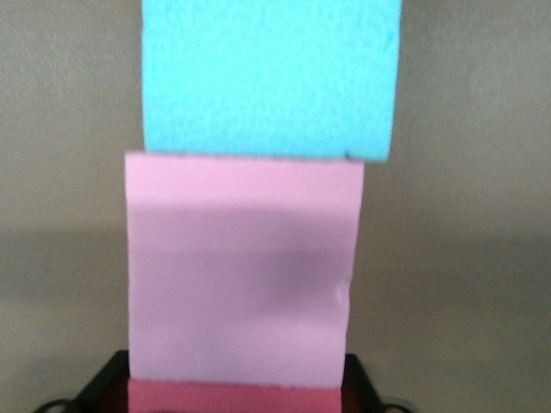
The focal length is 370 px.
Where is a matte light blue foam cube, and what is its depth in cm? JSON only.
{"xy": [273, 77], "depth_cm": 8.9}
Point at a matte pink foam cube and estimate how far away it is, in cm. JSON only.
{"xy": [239, 278], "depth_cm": 10.1}
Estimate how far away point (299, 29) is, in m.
0.087
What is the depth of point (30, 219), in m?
0.154
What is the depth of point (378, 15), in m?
0.085
